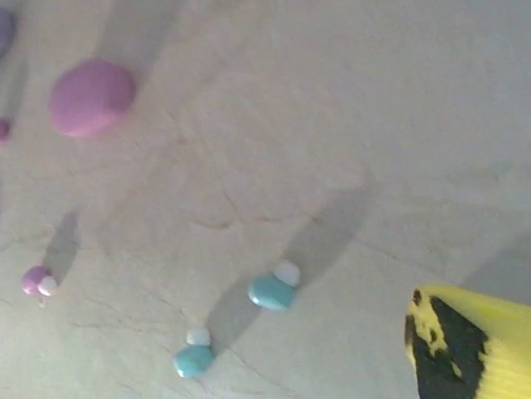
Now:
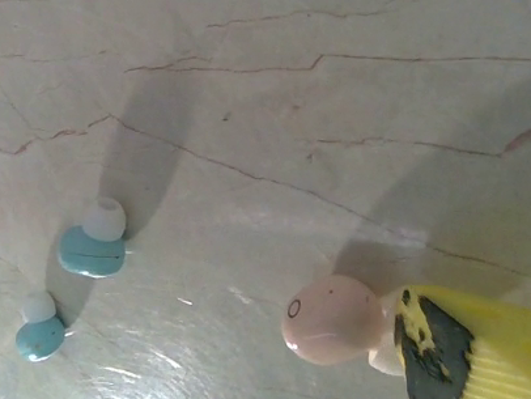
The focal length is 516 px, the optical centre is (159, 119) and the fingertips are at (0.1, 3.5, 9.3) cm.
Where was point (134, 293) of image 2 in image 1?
[286, 329]
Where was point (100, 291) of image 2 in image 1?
[257, 326]
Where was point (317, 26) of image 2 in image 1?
[445, 187]
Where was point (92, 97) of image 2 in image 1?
[293, 200]
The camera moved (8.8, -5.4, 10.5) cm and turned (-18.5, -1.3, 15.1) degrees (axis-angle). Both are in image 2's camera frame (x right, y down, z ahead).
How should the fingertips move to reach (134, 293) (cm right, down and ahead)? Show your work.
Same point in image 1: (286, 329)
Lens distortion: small
Without the rotation = (286, 329) rotated by (18.5, 1.3, -15.1) degrees = (317, 116)
Disparity in x = 317 - 134 = 183 px
Pixels from centre = 317 - 159 = 158 px
Depth = (focal length * move right - pixels from centre * move ahead) / disparity = (516 * 8.8 - 158 * 10.5) / 183 = (4540.8 - 1659) / 183 = 2881.8 / 183 = 15.7 cm
Right of the camera = (x - centre x) * depth / focal length = (134 - 159) * 15.7 / 516 = -0.8 cm
Down from the camera = (y - centre y) * depth / focal length = (293 - 119) * 15.7 / 516 = 5.3 cm
From the fingertips = (right, down, depth) - fingertips = (-0.8, 5.3, 15.7) - (0.1, 3.5, 9.3) = (-0.9, 1.8, 6.4) cm
If I closed now, would that point be between the fingertips? no
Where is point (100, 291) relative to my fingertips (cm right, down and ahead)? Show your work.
Same point in image 1: (257, 326)
Lens distortion: small
Without the rotation = (257, 326) rotated by (18.5, 1.3, -15.1) degrees = (289, 120)
Disparity in x = 289 - 100 = 189 px
Pixels from centre = 289 - 159 = 130 px
Depth = (focal length * move right - pixels from centre * move ahead) / disparity = (516 * 8.8 - 130 * 10.5) / 189 = (4540.8 - 1365) / 189 = 3175.8 / 189 = 16.8 cm
Right of the camera = (x - centre x) * depth / focal length = (100 - 159) * 16.8 / 516 = -1.9 cm
Down from the camera = (y - centre y) * depth / focal length = (291 - 119) * 16.8 / 516 = 5.6 cm
From the fingertips = (right, down, depth) - fingertips = (-1.9, 5.6, 16.8) - (0.1, 3.5, 9.3) = (-2.0, 2.1, 7.5) cm
If I closed now, would that point be between the fingertips? no
